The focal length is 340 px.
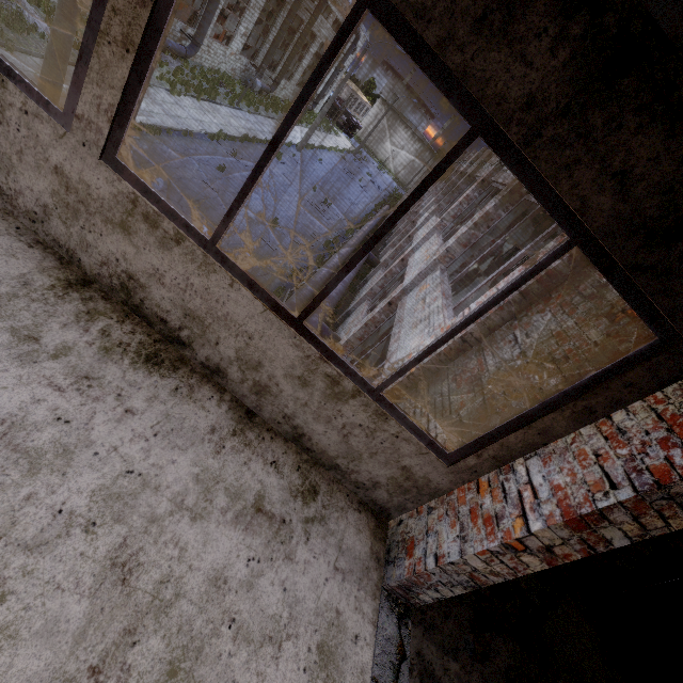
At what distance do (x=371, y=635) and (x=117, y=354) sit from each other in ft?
7.99

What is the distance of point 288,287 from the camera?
1381 centimetres

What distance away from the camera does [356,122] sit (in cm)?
5831

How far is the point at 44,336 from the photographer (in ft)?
6.52

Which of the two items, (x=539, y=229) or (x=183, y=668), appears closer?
(x=183, y=668)

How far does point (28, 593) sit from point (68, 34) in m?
12.5

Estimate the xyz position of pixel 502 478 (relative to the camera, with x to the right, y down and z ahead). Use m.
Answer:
(1.08, 0.92, 2.30)

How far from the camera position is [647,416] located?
184cm

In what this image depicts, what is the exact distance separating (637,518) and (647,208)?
1.47 m

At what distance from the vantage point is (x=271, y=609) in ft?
6.22

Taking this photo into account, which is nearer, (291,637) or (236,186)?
(291,637)

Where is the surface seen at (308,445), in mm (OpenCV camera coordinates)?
(-257, 823, 2701)

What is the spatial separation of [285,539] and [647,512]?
1.97 metres

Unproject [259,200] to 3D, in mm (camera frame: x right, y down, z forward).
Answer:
(-4135, -7162, 17297)

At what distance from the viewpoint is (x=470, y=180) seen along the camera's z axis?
48.6 ft

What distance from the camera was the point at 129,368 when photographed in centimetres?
221

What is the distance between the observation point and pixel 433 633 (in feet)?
8.18

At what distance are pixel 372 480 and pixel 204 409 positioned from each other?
4.61ft

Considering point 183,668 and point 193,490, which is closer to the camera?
point 183,668

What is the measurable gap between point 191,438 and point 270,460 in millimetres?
588

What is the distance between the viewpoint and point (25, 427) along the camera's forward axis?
5.49 ft

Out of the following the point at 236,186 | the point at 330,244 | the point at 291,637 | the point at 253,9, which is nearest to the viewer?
the point at 291,637

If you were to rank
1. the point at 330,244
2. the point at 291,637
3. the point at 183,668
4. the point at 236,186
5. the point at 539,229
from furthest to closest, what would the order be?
the point at 330,244
the point at 236,186
the point at 539,229
the point at 291,637
the point at 183,668
